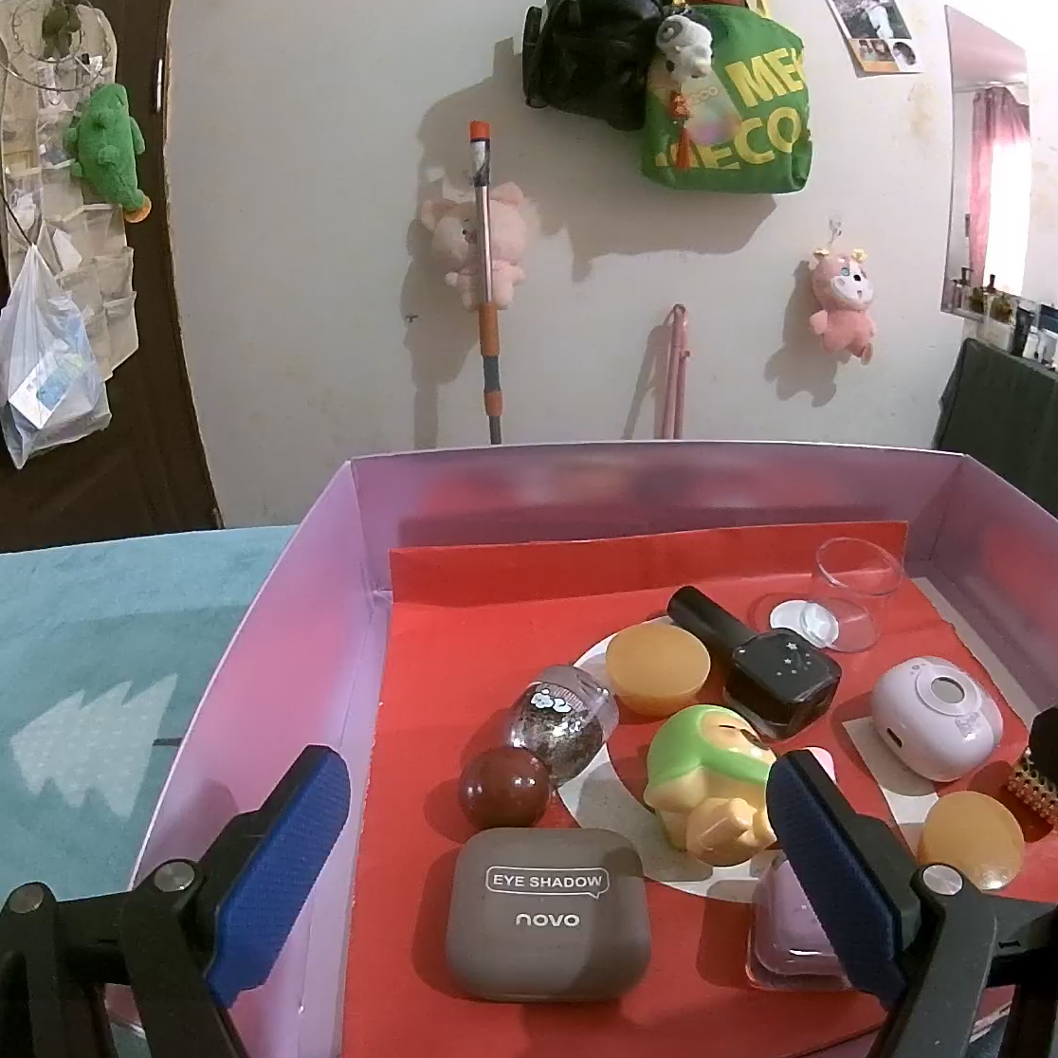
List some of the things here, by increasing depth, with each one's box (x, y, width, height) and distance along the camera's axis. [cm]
- gray eye shadow case: [446, 829, 205, 173], 12.2 cm
- orange round cap: [916, 791, 109, 100], 13.3 cm
- brown ball: [458, 746, 94, 84], 15.7 cm
- white pink round device: [871, 657, 132, 125], 16.3 cm
- black nail polish bottle: [667, 586, 175, 153], 19.2 cm
- orange round cap: [605, 621, 106, 97], 20.1 cm

